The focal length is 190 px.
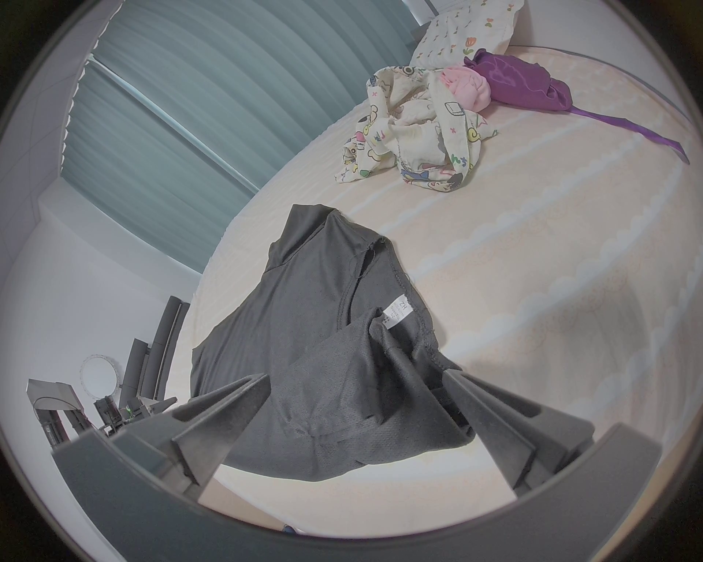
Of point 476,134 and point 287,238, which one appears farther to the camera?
point 287,238

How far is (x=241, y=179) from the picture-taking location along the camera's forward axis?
4.520ft

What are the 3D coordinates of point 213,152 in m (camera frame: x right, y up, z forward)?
(-1.121, 1.047, 1.144)

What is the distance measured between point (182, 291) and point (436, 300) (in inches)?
111.04

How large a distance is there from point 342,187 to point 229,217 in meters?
1.815

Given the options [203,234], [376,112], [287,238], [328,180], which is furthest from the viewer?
[203,234]

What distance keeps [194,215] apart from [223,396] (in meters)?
2.271

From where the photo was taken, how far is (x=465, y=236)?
0.516ft

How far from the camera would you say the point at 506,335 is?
105 millimetres

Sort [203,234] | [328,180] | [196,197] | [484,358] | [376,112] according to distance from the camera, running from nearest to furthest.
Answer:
[484,358], [376,112], [328,180], [196,197], [203,234]

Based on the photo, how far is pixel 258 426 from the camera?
182 millimetres

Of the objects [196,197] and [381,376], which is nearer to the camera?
[381,376]

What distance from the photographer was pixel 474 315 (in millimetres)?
125

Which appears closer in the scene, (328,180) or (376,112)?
(376,112)

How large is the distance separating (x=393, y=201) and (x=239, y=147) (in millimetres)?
1626

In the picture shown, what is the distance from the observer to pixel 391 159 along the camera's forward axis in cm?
26.7

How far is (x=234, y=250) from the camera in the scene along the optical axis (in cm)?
71.3

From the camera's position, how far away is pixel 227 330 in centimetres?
35.8

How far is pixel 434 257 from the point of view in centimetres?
16.9

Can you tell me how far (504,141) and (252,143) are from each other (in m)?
1.650

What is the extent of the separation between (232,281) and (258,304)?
0.953 ft

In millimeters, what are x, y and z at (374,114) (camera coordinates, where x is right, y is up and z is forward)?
(35, 244, 221)

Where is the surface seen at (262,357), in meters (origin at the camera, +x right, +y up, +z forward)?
(-0.125, -0.108, 0.243)
